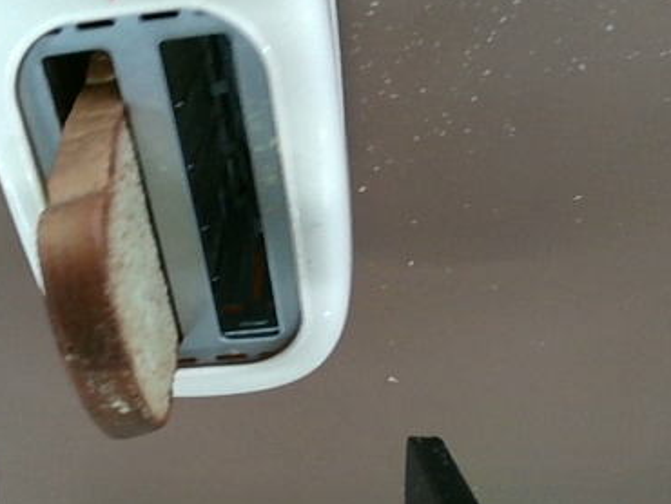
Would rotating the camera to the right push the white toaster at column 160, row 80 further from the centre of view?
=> yes
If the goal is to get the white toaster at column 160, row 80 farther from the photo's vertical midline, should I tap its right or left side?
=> right
